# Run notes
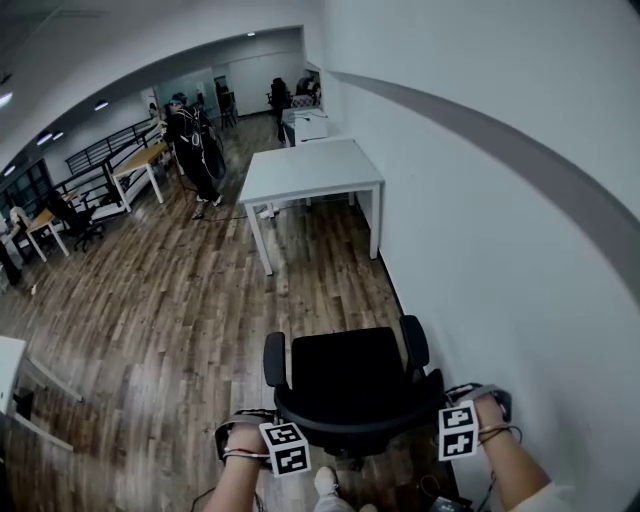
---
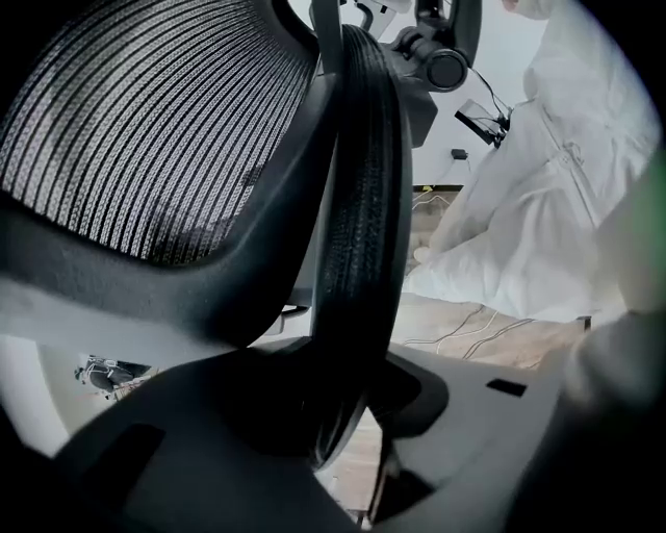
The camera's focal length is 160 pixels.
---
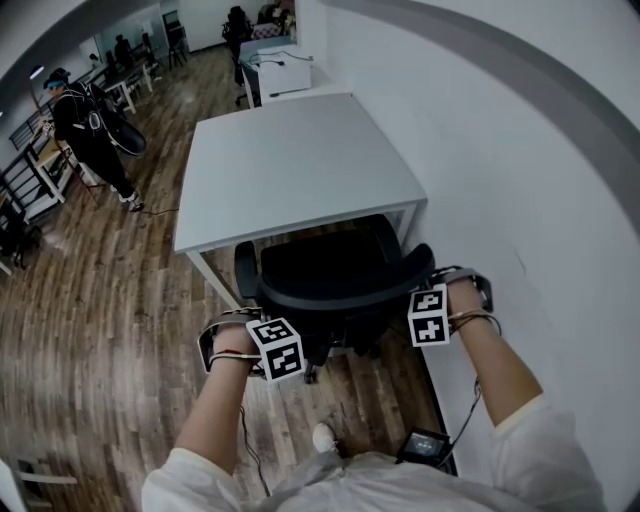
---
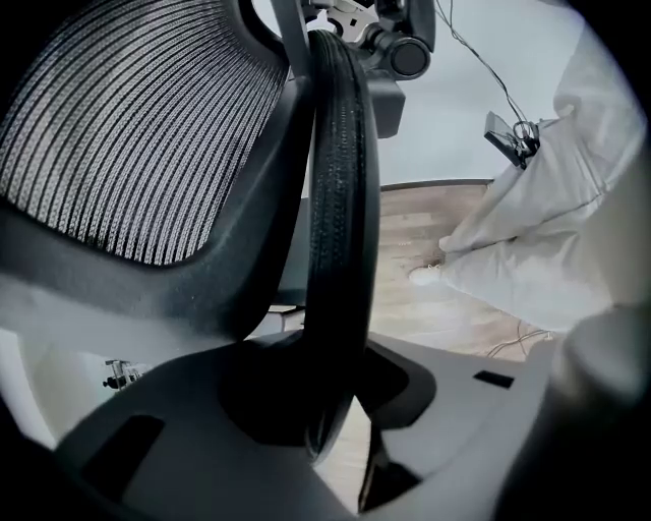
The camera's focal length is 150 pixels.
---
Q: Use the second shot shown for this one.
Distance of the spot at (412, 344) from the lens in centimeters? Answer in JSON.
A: {"answer_cm": 82.2}
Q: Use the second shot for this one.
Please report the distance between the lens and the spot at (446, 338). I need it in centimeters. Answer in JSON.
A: {"answer_cm": 77.3}
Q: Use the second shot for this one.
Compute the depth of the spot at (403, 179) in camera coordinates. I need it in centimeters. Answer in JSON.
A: {"answer_cm": 6.4}
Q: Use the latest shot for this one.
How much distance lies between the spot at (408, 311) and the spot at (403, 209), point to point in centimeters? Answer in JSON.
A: {"answer_cm": 64.9}
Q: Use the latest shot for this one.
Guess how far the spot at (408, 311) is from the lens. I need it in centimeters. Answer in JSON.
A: {"answer_cm": 83.0}
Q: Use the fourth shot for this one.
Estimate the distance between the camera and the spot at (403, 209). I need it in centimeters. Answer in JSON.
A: {"answer_cm": 91.4}
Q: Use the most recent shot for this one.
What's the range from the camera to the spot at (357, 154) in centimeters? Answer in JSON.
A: {"answer_cm": 6.3}
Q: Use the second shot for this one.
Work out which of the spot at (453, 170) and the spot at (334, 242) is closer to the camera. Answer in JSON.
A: {"answer": "spot at (334, 242)"}
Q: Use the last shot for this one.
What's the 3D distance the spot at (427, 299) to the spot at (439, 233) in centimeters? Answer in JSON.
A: {"answer_cm": 41.7}
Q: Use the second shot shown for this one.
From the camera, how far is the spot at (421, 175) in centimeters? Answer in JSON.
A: {"answer_cm": 77.8}
